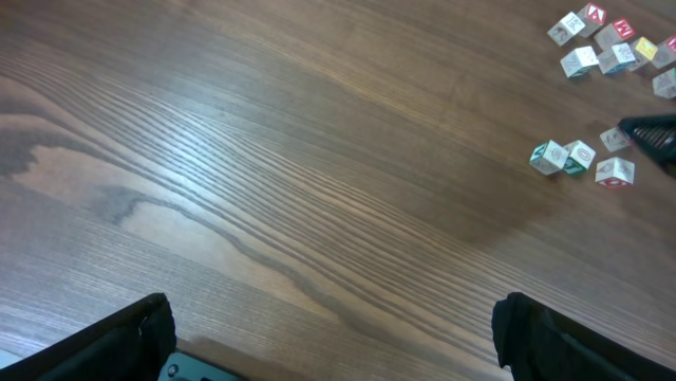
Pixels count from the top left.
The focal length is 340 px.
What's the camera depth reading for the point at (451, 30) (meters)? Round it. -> Maybe 0.50 m.
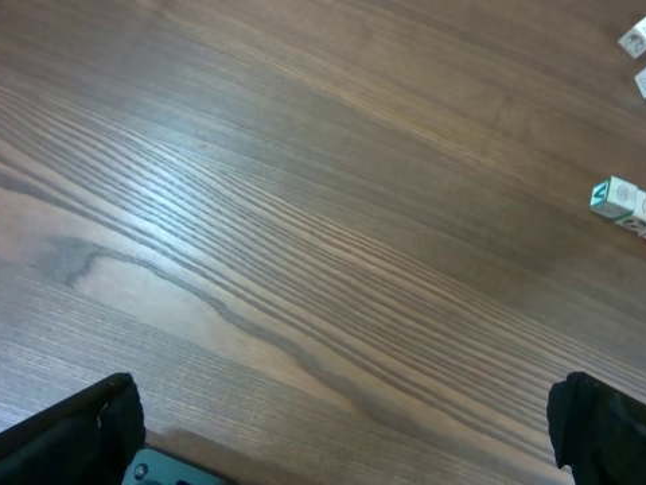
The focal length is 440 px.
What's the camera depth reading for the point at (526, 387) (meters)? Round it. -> Maybe 0.39 m.
